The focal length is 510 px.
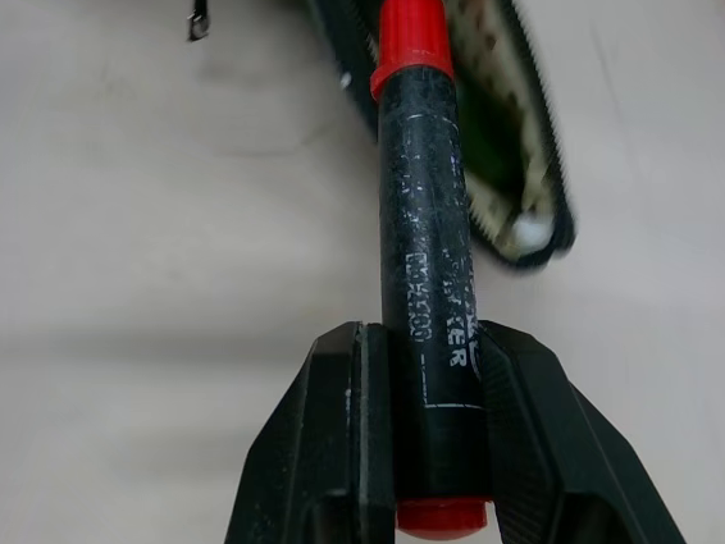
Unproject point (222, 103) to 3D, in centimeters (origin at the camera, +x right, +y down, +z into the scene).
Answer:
(-5.1, -6.2, 18.6)

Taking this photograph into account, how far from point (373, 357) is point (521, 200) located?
108 mm

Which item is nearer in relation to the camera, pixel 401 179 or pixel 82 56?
pixel 401 179

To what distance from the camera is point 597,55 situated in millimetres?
319

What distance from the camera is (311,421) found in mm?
64

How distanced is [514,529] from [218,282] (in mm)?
126

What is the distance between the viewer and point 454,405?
0.080 metres

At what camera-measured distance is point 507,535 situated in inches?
2.77

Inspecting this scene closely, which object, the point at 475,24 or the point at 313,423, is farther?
the point at 475,24

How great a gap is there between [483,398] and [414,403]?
0.038ft

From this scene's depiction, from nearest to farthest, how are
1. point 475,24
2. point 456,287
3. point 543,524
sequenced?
1. point 543,524
2. point 456,287
3. point 475,24

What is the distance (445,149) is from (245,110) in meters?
0.108

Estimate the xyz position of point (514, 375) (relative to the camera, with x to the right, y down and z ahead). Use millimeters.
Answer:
(21, 15, 71)

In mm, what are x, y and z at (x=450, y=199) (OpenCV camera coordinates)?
(17, -14, 100)

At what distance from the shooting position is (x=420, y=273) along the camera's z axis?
0.301ft

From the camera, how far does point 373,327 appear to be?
87 mm

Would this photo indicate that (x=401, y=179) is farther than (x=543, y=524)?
Yes

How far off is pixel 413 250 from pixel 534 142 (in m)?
0.089

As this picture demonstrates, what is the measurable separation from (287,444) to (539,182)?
130mm

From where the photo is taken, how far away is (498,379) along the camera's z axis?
0.076 meters

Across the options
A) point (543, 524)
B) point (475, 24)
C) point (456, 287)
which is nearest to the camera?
point (543, 524)

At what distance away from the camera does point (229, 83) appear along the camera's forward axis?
188mm

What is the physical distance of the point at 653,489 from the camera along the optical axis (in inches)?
2.35
